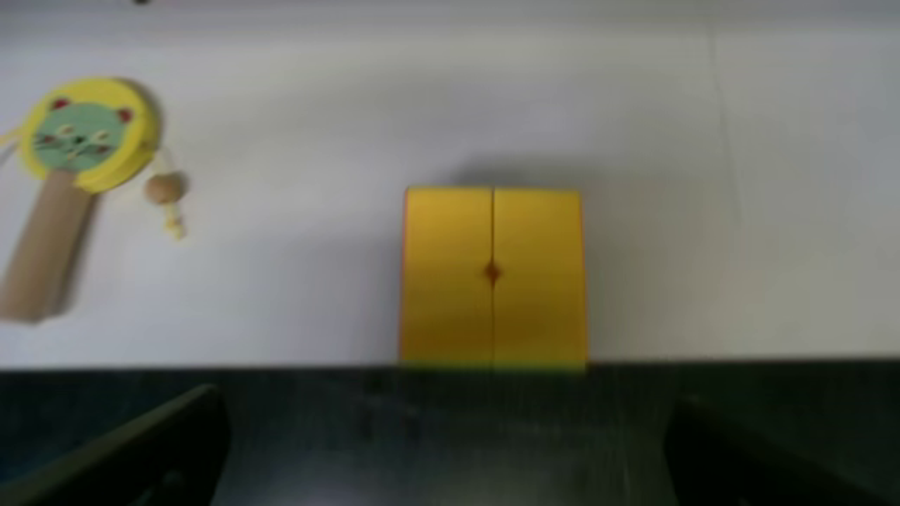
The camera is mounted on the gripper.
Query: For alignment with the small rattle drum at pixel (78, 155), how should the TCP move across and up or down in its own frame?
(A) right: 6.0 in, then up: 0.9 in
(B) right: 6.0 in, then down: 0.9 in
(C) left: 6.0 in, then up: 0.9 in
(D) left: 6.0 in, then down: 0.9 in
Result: C
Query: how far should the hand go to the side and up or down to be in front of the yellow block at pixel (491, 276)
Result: right: 0.4 in, then up: 0.7 in
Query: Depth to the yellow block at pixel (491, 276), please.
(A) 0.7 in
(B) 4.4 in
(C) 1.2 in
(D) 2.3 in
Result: B
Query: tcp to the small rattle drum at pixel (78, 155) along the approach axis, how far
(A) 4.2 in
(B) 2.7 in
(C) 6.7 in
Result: A
